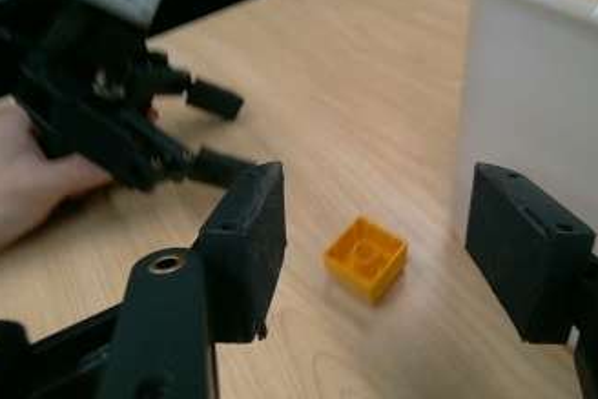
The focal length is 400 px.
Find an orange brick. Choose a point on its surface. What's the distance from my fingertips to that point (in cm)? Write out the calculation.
Where the fingertips would meet: at (376, 203), depth ≈ 11.2 cm
Orange brick: at (367, 257), depth ≈ 20.7 cm
Ahead = object depth − fingertip depth = 20.7 − 11.2 = 9.5 cm
Right of the fingertips ≈ 0.3 cm
Down from the fingertips ≈ 3.4 cm
Total distance = √(ahead² + right² + down²) = √(9.5² + 0.3² + 3.4²) = 10.1 cm
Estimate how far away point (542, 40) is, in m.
0.106
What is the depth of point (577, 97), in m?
0.105
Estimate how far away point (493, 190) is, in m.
0.091
